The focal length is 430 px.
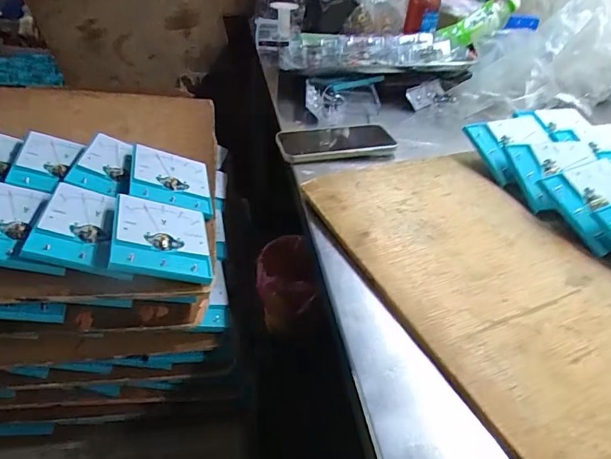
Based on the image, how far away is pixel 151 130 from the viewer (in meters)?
0.686

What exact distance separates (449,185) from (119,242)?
36.8cm

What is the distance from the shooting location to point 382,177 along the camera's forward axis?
516 mm

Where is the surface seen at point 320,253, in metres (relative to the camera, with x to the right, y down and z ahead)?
(0.014, 0.023, 0.418)

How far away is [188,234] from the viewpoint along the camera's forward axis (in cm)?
46.5

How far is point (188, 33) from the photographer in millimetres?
1196

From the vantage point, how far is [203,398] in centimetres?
55.0

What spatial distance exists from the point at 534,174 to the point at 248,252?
68.3 cm

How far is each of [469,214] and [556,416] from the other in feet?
0.753

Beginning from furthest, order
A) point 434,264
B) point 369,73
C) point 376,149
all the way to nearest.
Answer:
point 369,73 → point 376,149 → point 434,264

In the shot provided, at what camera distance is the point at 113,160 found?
533 mm

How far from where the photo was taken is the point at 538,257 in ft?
1.380

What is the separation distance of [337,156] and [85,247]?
0.313 metres

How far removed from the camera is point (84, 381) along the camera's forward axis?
0.498 m

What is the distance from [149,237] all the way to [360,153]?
0.285m

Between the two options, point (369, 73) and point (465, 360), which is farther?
point (369, 73)

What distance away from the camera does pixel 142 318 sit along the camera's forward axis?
45.9 centimetres

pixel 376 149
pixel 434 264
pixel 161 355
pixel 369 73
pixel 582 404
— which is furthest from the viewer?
pixel 369 73

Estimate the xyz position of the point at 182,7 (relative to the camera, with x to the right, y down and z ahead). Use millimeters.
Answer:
(-341, -614, 1182)

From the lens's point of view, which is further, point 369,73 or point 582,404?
point 369,73

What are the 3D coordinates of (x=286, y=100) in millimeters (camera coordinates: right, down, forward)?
(-33, -218, 725)

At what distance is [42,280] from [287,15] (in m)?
0.853

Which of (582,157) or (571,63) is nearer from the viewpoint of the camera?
(582,157)
